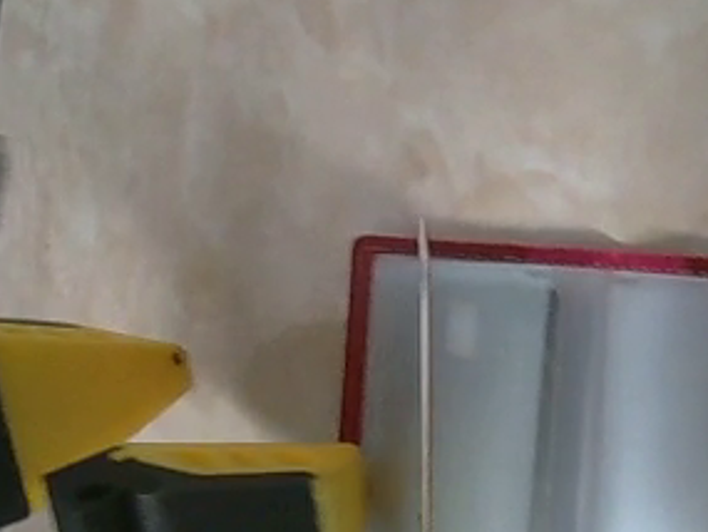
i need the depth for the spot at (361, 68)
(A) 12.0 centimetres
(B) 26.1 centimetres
(B) 26.1 centimetres
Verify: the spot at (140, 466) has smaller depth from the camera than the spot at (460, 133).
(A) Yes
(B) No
(A) Yes
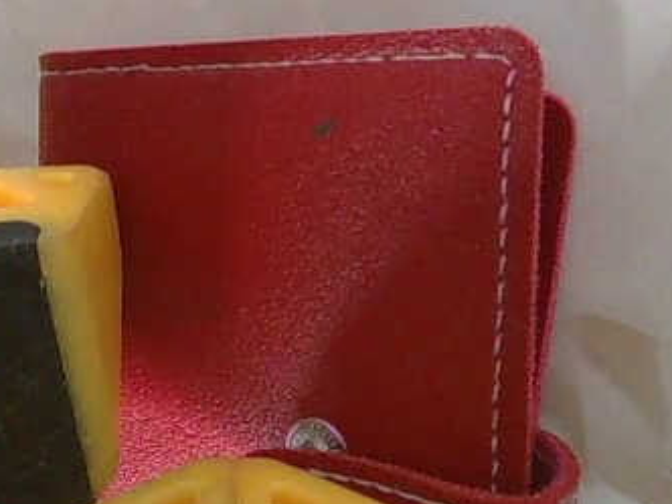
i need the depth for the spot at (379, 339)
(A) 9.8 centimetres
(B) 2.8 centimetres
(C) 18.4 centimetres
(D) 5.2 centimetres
(A) 9.8 centimetres
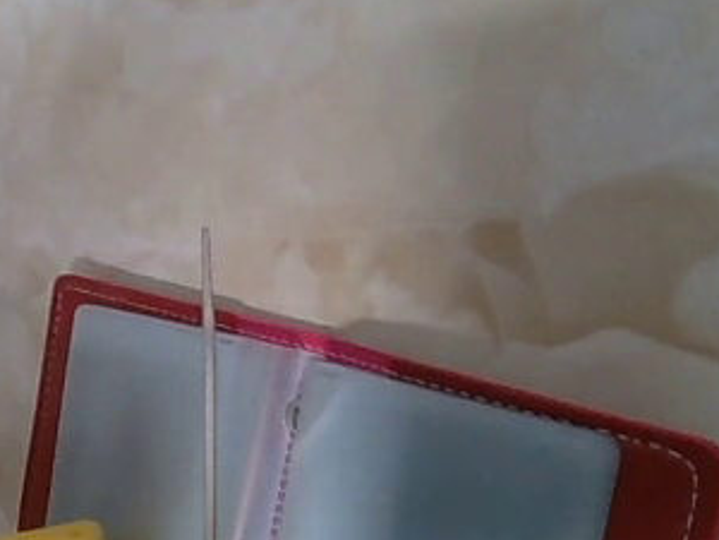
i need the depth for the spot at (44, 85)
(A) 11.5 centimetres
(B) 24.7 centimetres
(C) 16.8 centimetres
(B) 24.7 centimetres
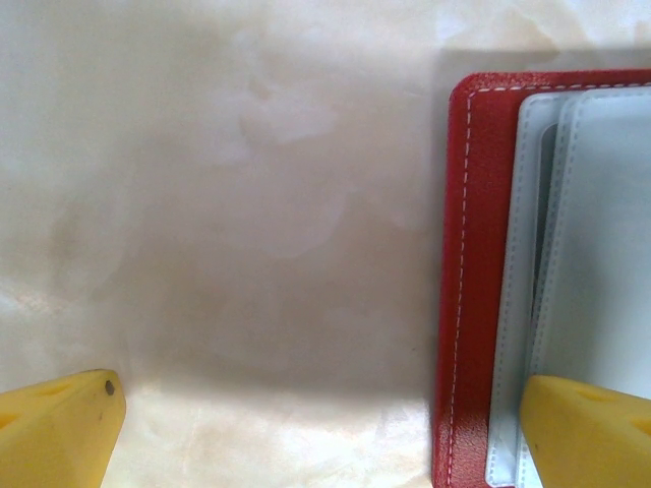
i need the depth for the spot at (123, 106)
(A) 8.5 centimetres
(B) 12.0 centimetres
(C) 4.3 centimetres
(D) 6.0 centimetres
(A) 8.5 centimetres
